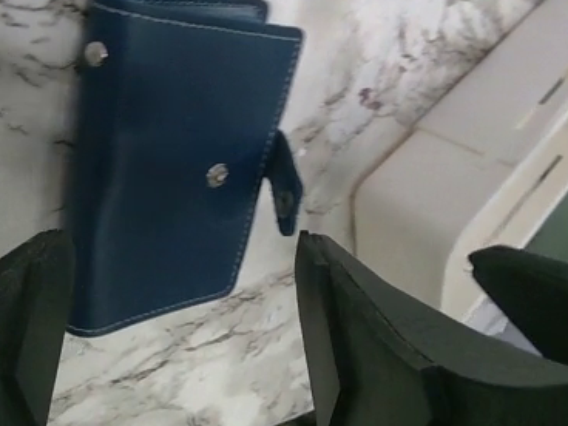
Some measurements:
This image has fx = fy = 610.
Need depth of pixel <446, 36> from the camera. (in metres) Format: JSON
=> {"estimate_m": 0.329}
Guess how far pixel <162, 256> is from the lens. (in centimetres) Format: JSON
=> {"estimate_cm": 20.0}
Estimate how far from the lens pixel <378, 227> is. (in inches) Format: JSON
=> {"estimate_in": 12.7}
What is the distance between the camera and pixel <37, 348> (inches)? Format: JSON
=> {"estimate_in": 4.5}
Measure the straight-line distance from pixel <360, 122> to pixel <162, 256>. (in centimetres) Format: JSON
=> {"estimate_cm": 13.9}
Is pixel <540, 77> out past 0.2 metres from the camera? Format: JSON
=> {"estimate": true}
